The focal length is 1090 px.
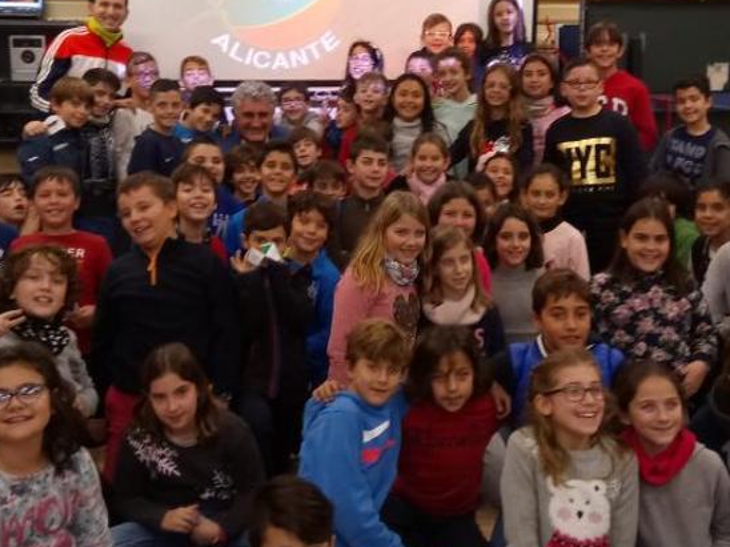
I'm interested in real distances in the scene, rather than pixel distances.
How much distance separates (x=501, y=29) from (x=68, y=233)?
288 centimetres

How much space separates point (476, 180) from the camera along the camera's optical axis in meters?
4.15

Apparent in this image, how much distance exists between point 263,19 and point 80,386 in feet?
13.0

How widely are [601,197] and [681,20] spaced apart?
2983 millimetres

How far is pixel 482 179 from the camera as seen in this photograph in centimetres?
414

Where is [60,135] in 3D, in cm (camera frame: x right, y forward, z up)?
(-127, 460, 58)

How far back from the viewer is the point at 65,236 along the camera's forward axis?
3729 mm

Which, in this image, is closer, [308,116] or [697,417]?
[697,417]

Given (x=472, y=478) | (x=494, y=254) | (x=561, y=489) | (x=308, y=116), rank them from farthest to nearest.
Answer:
(x=308, y=116) → (x=494, y=254) → (x=472, y=478) → (x=561, y=489)

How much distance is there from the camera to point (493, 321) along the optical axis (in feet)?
11.0

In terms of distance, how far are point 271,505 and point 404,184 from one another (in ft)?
7.58

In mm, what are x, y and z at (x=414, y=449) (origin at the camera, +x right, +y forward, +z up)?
(138, 3013, -486)

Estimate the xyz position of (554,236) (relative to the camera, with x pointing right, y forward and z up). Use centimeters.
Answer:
(67, 382, 13)

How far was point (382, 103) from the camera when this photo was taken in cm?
504

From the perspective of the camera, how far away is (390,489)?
10.0ft

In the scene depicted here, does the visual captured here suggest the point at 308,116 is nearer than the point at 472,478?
No

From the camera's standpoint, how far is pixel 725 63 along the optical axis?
6.92 meters

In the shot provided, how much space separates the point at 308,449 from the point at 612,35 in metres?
2.99

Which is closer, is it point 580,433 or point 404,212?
point 580,433

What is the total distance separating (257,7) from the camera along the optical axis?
6.68 m

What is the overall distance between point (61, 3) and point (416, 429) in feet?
15.4

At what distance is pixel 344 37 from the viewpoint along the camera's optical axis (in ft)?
22.1

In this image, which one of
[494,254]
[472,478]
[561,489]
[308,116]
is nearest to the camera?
[561,489]
